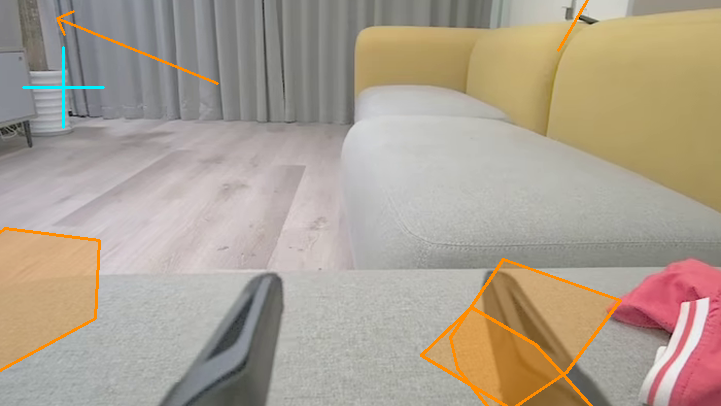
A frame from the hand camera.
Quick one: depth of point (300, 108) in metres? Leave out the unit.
3.70
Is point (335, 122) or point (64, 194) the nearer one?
point (64, 194)
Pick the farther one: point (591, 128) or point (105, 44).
point (105, 44)
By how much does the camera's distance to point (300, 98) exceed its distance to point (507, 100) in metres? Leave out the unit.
1.63
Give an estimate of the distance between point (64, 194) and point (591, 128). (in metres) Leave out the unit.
1.82
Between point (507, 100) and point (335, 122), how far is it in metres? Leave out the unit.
1.85
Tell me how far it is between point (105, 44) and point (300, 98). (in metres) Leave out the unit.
1.34
